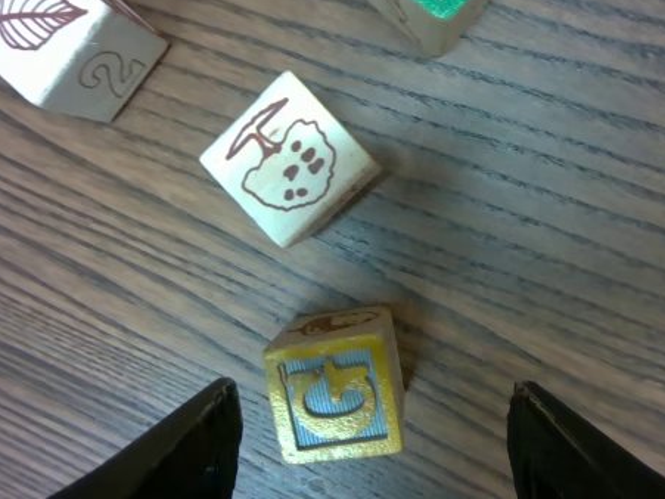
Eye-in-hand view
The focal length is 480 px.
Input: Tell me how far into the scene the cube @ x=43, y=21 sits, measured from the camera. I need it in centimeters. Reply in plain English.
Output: The cube @ x=43, y=21 is at a depth of 11.2 cm.
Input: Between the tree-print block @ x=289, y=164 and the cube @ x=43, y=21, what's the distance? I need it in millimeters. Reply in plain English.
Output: Straight-line distance, the tree-print block @ x=289, y=164 to the cube @ x=43, y=21: 68 mm.
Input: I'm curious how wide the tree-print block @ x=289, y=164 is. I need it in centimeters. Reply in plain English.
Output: To grasp the tree-print block @ x=289, y=164, the gripper must open about 3.0 cm.
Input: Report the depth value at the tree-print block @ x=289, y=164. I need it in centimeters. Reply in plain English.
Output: The estimated depth of the tree-print block @ x=289, y=164 from the camera is 11.0 cm.
